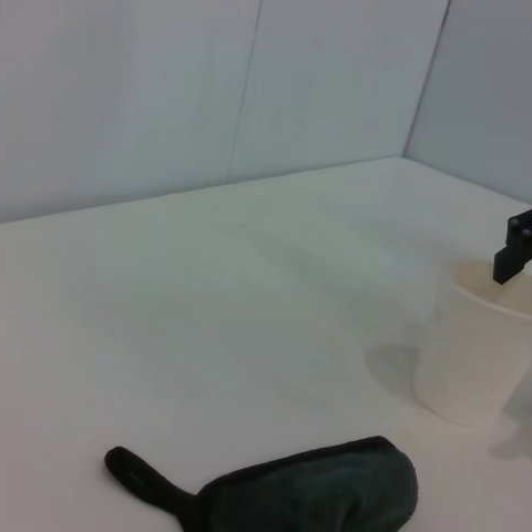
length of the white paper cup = 8.9 cm
